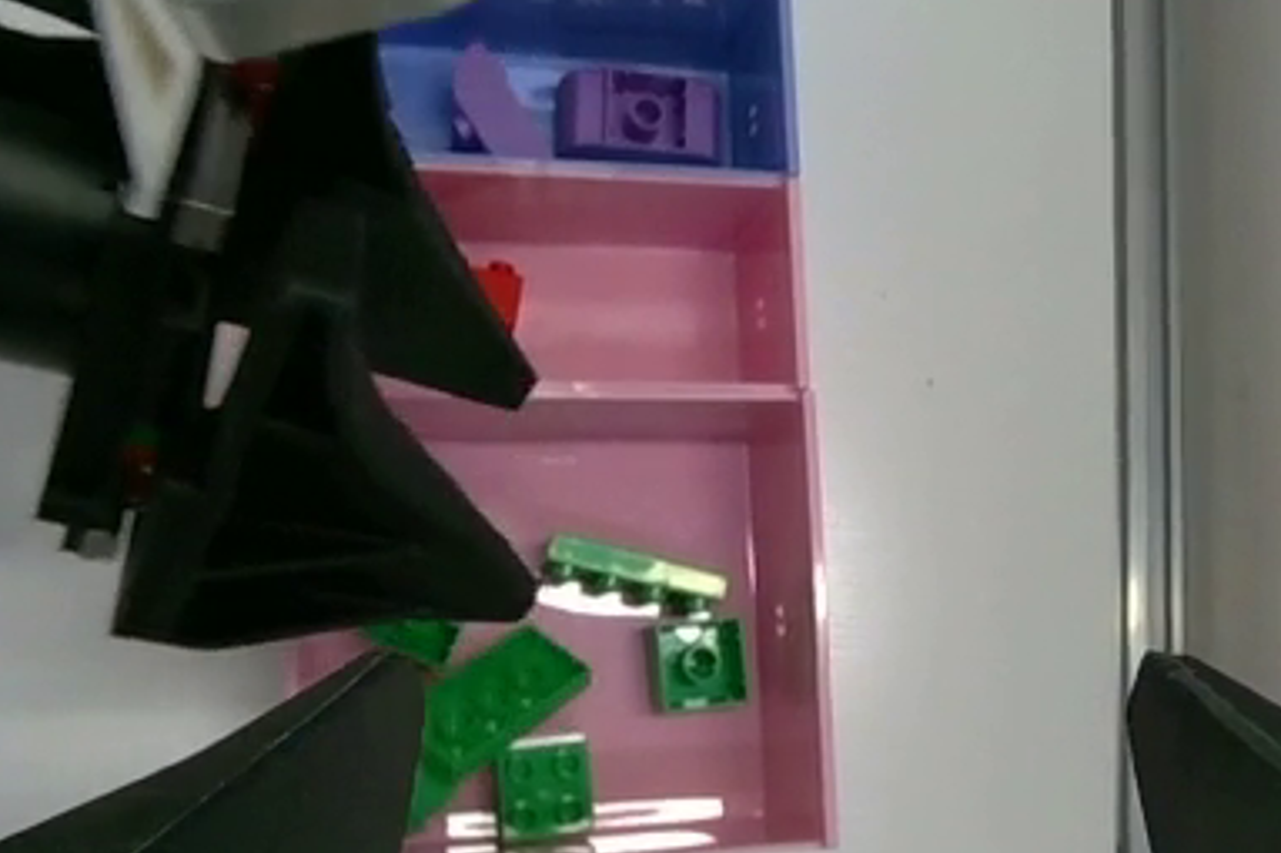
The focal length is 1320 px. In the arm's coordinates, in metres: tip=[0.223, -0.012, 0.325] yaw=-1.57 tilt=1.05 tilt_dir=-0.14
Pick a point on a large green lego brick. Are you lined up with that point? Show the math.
Large green lego brick: at (516, 684)
Spot straight below the gripper: (555, 700)
Offset right in the picture ≈ -0.013 m
Offset up in the picture ≈ 0.006 m
Picture right, in the arm's axes = (cos(yaw), sin(yaw)) = (cos(-1.57), sin(-1.57)) = (0.001, -1.000)
Picture up, in the arm's axes = (-sin(yaw), cos(yaw)) = (1.000, 0.001)
Move = offset right × picture right + offset up × picture up = -0.013 × (0.001, -1.000) + 0.006 × (1.000, 0.001) = (0.006, 0.013) m
Goal = tip + move = (0.223, -0.012) + (0.006, 0.013) = (0.229, 0.001) m
Distance to move = √(0.006² + 0.013²) = 0.014 m
Lined up (within 0.02 m)? 0.014 < 0.02, so yes
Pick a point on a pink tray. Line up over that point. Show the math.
Pink tray: at (663, 439)
Spot straight below the gripper: (555, 700)
Offset right in the picture ≈ 0.040 m
Offset up in the picture ≈ 0.097 m
Picture right, in the arm's axes = (cos(yaw), sin(yaw)) = (cos(-1.57), sin(-1.57)) = (0.001, -1.000)
Picture up, in the arm's axes = (-sin(yaw), cos(yaw)) = (1.000, 0.001)
Move = offset right × picture right + offset up × picture up = 0.040 × (0.001, -1.000) + 0.097 × (1.000, 0.001) = (0.097, -0.040) m
Goal = tip + move = (0.223, -0.012) + (0.097, -0.040) = (0.320, -0.052) m
Distance to move = √(0.097² + (-0.040)²) = 0.105 m
Lined up already (within 0.02 m)? 0.105 ≥ 0.02, so no
